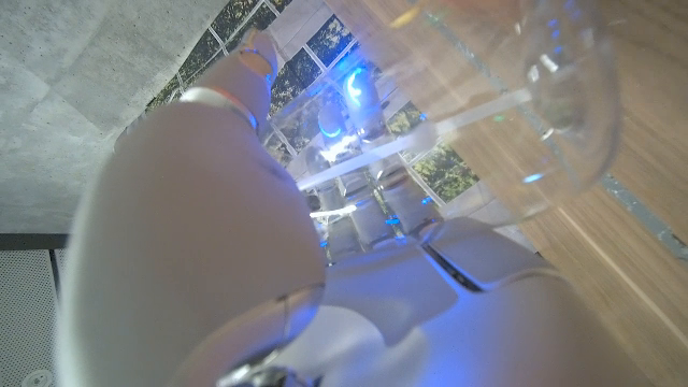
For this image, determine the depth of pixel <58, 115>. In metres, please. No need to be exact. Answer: 0.82
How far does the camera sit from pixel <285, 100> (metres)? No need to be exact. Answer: 0.69
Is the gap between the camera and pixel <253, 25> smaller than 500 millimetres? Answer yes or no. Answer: no
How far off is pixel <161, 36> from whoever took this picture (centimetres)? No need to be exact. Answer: 82
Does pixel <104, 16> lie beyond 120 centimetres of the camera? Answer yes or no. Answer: no
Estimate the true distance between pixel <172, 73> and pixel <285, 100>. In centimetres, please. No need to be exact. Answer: 56
